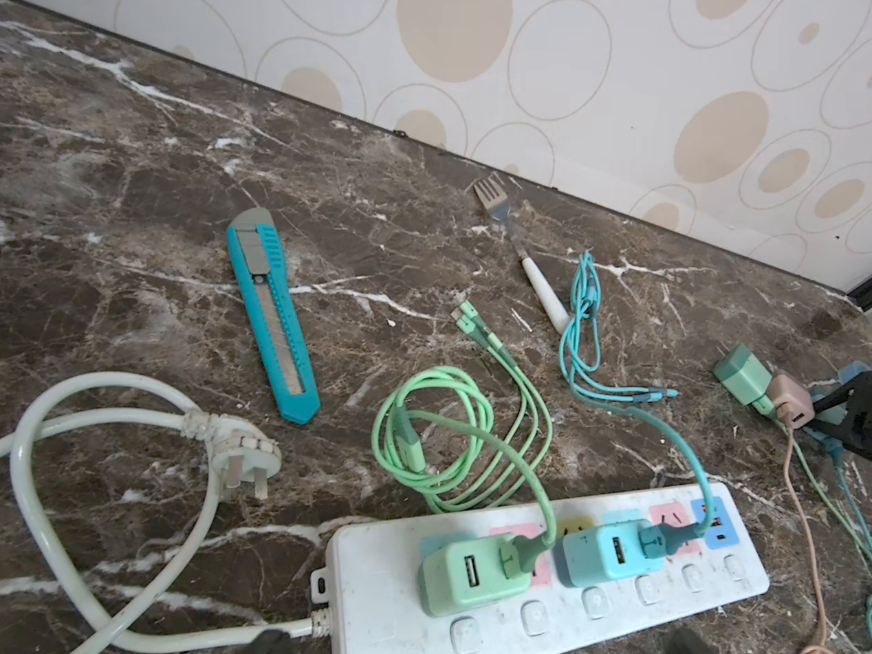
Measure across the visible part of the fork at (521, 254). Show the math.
Actual span ≈ 17.4 cm
Endpoints: (483, 178), (562, 334)
Span in the image = √((562 − 483)² + (334 − 178)²) = 175 px
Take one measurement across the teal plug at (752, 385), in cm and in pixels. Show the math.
Actual span ≈ 6.8 cm
Endpoints: (726, 356), (773, 408)
Span in the image = √((773 − 726)² + (408 − 356)²) = 70 px
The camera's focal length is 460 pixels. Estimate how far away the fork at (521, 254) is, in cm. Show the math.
Distance from the camera = focal length × actual span ÷ span in the image = 460 × 17.4 ÷ 175 = 45.7 cm
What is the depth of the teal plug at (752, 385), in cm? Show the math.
Distance from the camera = focal length × actual span ÷ span in the image = 460 × 6.8 ÷ 70 = 44.7 cm
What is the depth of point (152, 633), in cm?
21.0
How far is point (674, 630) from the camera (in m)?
0.318
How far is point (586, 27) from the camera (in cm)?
43.8
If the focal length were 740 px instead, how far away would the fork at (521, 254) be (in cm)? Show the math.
Distance from the camera = focal length × actual span ÷ span in the image = 740 × 17.4 ÷ 175 = 73.6 cm
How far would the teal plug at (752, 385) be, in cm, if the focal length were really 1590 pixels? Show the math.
Distance from the camera = focal length × actual span ÷ span in the image = 1590 × 6.8 ÷ 70 = 154.5 cm
